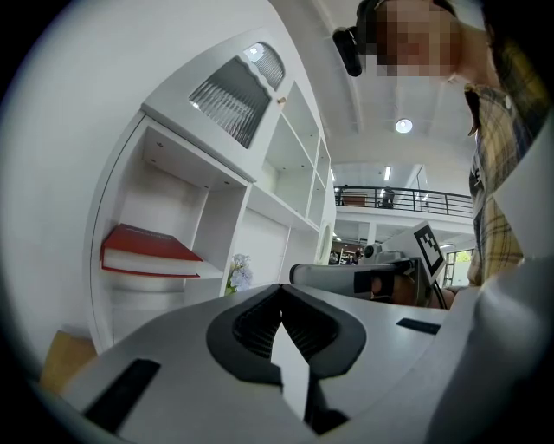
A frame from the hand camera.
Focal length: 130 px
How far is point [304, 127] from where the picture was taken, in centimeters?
74.0 cm.
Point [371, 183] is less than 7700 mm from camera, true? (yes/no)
Yes.
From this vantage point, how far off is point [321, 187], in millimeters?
898 mm.
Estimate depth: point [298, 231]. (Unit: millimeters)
980 mm.
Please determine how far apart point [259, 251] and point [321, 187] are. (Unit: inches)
24.2 in.
